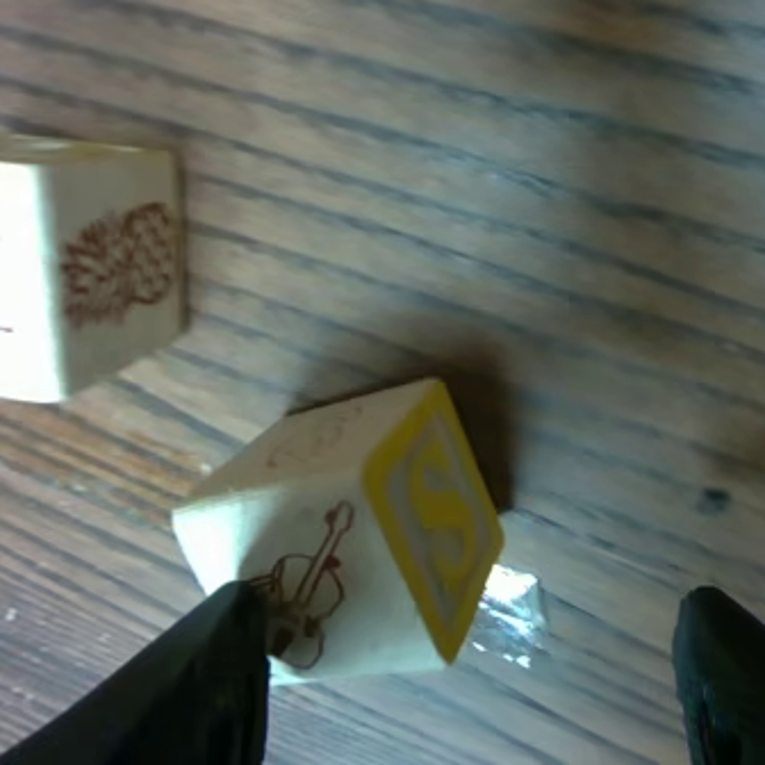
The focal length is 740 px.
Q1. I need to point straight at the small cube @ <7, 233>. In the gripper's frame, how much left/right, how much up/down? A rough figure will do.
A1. Left 6 cm; up 5 cm

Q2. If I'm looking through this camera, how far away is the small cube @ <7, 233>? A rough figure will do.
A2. Roughly 9 cm

